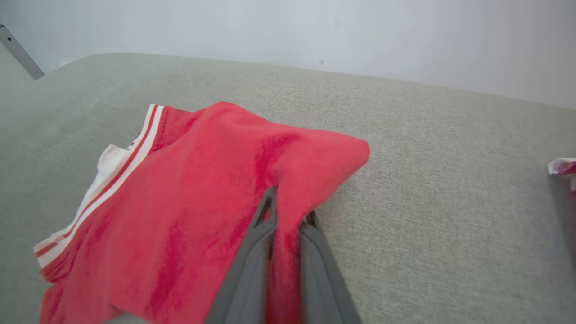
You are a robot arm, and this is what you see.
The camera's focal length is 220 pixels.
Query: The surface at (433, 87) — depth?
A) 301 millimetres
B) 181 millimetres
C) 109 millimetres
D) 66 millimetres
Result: A)
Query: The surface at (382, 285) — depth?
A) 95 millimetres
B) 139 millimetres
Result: B)
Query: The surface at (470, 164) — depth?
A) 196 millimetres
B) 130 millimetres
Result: A)
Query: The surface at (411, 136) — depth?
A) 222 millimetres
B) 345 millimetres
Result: A)
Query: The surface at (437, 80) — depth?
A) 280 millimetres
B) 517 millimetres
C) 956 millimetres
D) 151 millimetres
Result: B)
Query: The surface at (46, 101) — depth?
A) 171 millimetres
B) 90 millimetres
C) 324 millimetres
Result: C)
